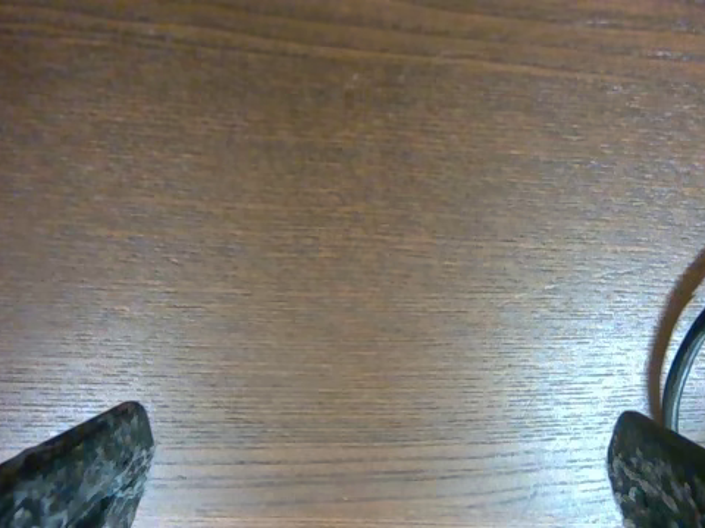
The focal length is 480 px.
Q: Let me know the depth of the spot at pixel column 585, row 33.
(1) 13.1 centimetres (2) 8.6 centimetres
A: 1
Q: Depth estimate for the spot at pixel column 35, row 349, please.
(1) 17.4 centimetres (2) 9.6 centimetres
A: 1
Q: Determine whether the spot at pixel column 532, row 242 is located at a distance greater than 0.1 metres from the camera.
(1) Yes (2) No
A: 1
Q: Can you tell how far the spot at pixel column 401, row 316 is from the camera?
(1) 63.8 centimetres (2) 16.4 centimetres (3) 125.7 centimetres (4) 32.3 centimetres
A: 2
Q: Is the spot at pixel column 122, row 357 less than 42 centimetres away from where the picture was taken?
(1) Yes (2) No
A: 1
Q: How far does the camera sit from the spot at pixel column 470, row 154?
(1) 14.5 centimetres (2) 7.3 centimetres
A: 1
